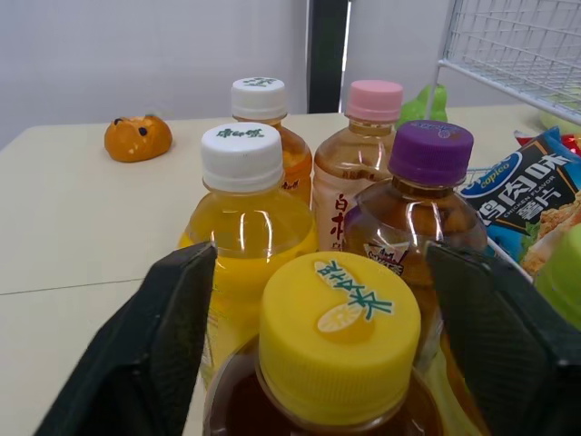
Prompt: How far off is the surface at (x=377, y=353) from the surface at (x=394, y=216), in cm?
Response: ~8.3 cm

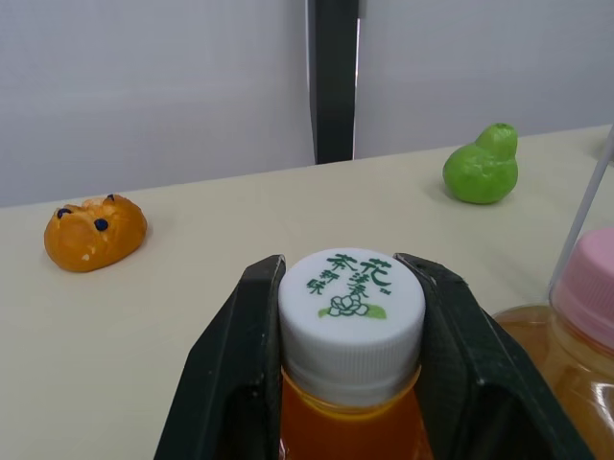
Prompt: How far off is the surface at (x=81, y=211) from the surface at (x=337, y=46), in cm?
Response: ~44.7 cm

